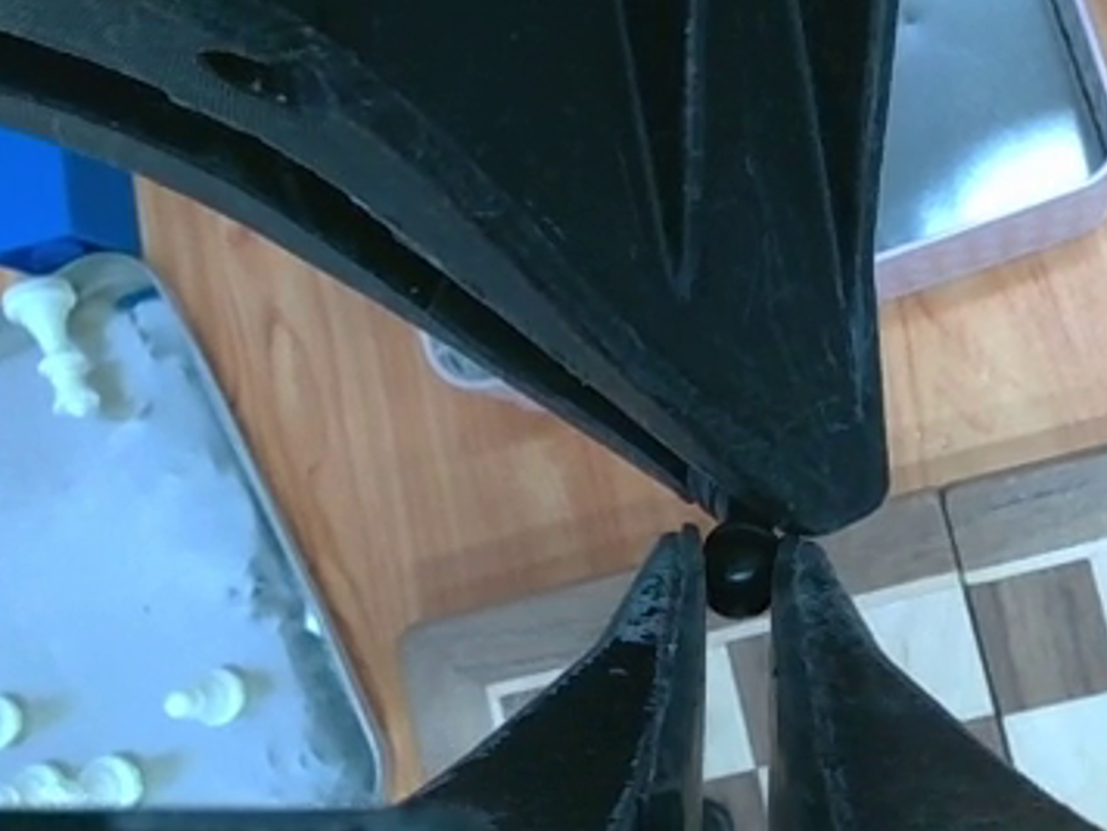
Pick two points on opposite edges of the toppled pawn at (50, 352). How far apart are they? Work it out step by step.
True size ≈ 3.8 cm
Edge pixels: (34, 281), (64, 412)
Apparent size = √((64 − 34)² + (412 − 281)²) = 134 px
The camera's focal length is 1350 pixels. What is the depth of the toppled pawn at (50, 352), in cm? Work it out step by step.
Distance = focal length × true size / apparent size = 1350 × 3.8 / 134 = 38.3 cm
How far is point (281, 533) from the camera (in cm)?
37.2
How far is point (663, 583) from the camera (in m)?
0.125
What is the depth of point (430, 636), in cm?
34.0
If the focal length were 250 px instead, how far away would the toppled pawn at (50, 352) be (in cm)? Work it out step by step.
Distance = focal length × true size / apparent size = 250 × 3.8 / 134 = 7.1 cm
